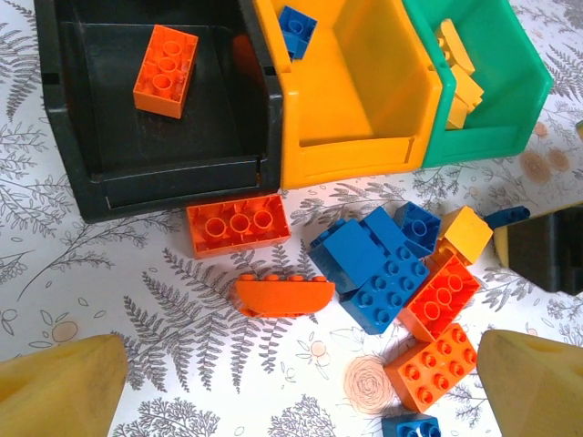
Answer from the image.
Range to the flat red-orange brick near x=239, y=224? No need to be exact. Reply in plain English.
I'd say 0.24 m.
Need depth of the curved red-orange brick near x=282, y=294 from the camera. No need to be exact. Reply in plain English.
The camera is 0.22 m from the curved red-orange brick near x=282, y=294.
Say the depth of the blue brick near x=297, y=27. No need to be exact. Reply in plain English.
0.30 m from the camera.
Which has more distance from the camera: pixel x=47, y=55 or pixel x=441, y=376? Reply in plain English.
That's pixel x=441, y=376.
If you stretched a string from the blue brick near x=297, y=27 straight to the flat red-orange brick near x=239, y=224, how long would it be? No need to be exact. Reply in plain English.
About 0.19 m.
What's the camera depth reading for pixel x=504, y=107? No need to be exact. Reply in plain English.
It's roughly 0.33 m from the lens.
